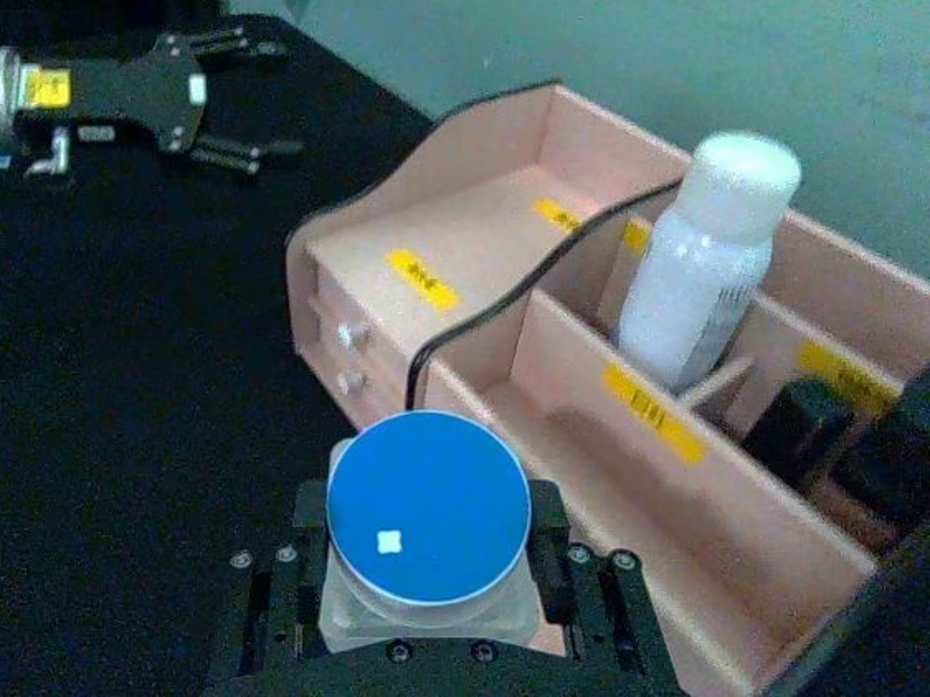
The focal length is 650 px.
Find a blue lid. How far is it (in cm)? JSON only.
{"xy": [422, 540], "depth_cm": 14.0}
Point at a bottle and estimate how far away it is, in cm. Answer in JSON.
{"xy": [704, 266], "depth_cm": 23.7}
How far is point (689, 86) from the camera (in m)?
0.421
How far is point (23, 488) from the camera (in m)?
0.325
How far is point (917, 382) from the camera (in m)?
0.208
